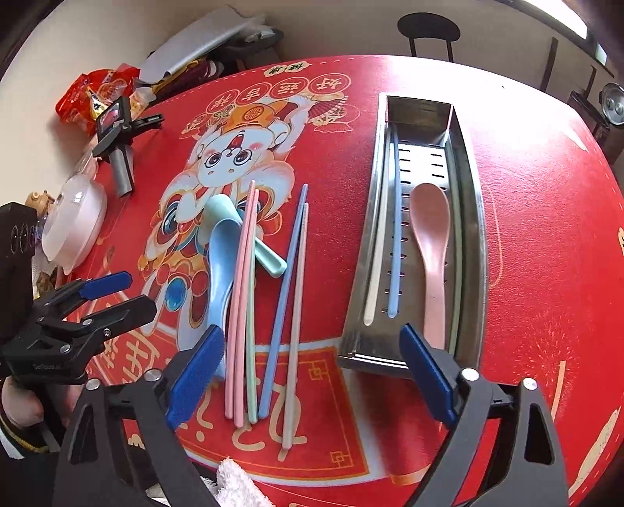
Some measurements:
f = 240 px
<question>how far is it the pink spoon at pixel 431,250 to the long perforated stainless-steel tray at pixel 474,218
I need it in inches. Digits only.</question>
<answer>1.9</answer>
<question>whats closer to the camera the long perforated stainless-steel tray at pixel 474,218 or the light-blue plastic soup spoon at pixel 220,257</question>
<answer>long perforated stainless-steel tray</answer>
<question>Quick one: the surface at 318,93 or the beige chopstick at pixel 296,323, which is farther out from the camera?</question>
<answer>surface at 318,93</answer>
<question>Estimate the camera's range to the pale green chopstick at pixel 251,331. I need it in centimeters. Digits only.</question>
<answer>19.6</answer>
